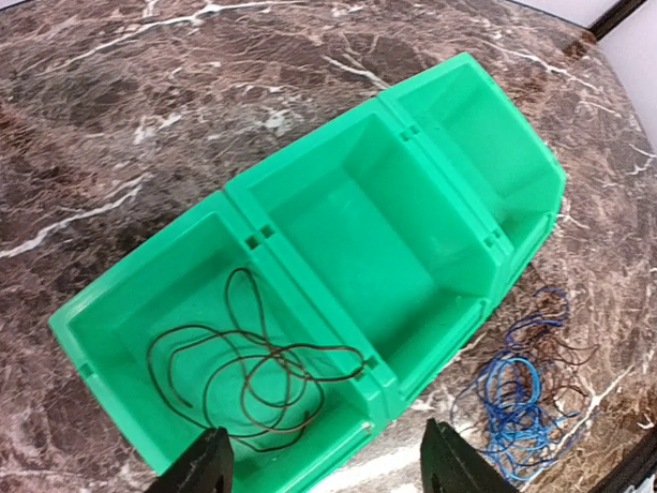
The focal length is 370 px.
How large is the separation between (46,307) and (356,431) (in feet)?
0.78

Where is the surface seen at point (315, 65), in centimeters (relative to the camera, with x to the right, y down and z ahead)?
(-1.2, -17.3, 32.4)

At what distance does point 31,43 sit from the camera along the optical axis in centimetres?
25.6

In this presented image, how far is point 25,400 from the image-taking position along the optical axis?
0.19 meters

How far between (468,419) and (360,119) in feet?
0.84

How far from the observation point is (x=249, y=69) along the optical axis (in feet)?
1.00

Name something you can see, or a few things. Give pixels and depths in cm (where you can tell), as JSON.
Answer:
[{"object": "green three-part bin", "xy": [414, 357], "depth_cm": 24.3}, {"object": "loose black cable", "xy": [243, 367]}]

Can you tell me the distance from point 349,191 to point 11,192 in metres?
0.29

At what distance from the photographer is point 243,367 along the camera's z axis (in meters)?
0.24

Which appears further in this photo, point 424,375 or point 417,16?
point 417,16

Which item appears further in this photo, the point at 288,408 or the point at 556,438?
the point at 556,438

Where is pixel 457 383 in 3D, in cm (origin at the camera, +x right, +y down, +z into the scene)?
(10.8, 11.4, 28.2)

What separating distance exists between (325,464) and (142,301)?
0.524ft

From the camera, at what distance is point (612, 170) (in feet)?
1.39

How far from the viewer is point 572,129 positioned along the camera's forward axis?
0.41 metres

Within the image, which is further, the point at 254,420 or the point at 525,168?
the point at 525,168

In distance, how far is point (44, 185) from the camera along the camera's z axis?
0.23 m

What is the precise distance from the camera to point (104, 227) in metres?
0.24
